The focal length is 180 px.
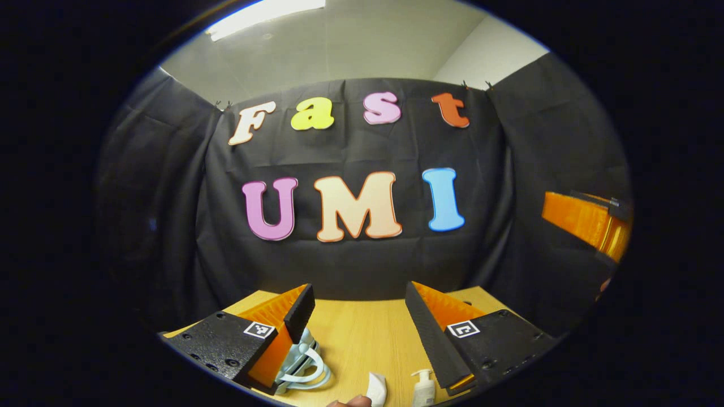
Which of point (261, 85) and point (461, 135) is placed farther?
point (261, 85)

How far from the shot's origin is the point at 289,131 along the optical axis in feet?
2.474

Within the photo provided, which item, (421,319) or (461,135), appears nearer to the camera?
(421,319)

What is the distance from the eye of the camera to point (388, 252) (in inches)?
27.01

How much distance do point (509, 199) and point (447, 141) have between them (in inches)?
17.42

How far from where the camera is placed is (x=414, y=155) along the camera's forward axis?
2.334 feet

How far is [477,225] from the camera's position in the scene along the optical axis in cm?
66.9

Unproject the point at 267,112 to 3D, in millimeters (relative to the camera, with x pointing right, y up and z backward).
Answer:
(-532, 599, -790)

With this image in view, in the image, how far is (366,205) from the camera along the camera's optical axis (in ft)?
2.263

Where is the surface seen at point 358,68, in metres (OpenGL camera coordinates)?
(-0.028, 1.518, -1.279)

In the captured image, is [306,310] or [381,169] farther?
[381,169]

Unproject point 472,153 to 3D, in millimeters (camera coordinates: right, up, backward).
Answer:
(518, 278, -701)

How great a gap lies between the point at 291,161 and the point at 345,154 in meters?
0.244

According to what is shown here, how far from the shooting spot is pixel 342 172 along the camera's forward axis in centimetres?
71.1

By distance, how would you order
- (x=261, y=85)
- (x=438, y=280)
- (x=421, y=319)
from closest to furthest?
(x=421, y=319) < (x=438, y=280) < (x=261, y=85)

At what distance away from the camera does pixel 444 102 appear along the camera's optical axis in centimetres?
74.4

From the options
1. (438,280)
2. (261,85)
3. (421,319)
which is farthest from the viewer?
(261,85)

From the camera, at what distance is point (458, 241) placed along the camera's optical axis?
26.35 inches

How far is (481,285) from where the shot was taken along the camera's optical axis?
615 millimetres

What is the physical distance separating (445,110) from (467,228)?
2.196 ft

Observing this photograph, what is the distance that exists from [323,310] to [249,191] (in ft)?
2.207

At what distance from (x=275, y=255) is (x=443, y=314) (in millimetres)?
793

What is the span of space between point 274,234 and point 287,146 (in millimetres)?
458
